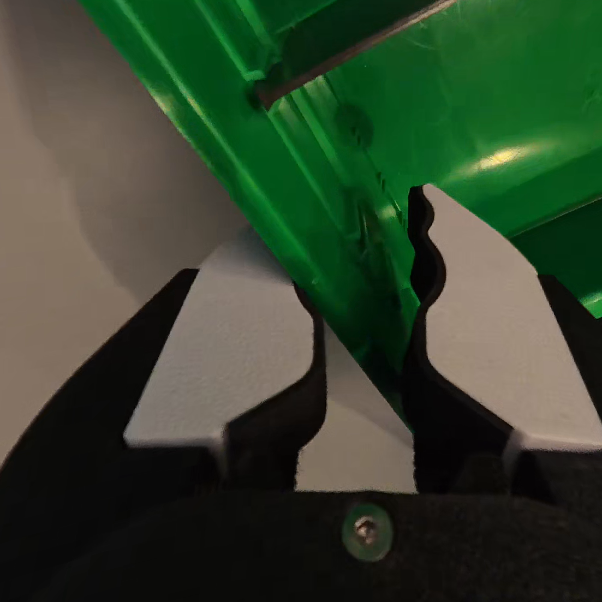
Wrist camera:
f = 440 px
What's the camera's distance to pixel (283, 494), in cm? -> Depth: 5.8cm.
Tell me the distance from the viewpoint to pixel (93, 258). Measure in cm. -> Estimated at 21.5cm.
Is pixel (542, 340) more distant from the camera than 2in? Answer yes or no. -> Yes
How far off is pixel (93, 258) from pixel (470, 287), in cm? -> I'd say 18.0cm.
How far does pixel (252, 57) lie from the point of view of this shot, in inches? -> Pixel (252, 57) sits about 3.6in away.
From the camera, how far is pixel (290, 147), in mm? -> The camera is 98mm from pixel (290, 147).
